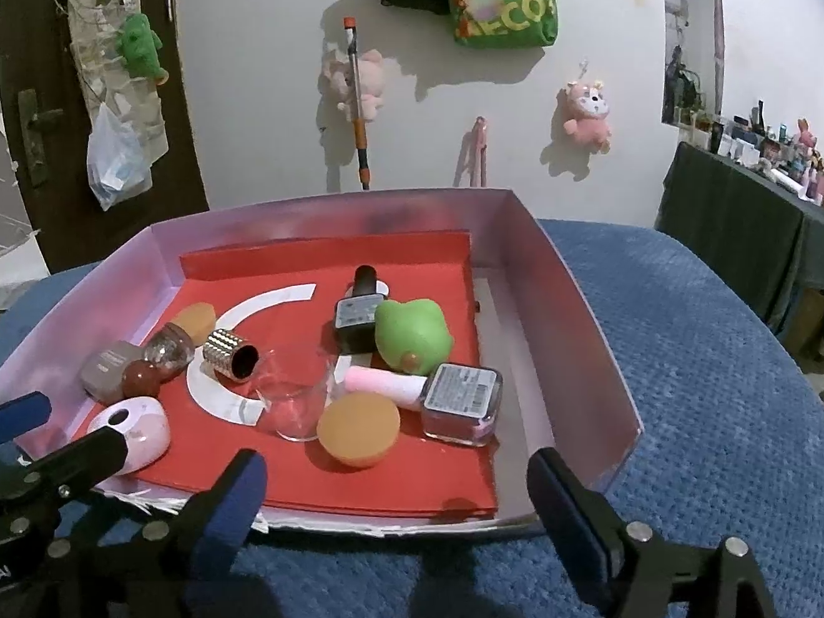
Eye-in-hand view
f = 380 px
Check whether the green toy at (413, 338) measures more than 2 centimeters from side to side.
Yep
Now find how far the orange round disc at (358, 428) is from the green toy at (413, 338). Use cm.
5.2 centimeters
